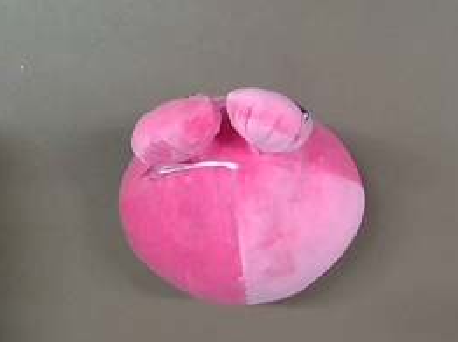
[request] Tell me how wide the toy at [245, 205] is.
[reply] 184 millimeters
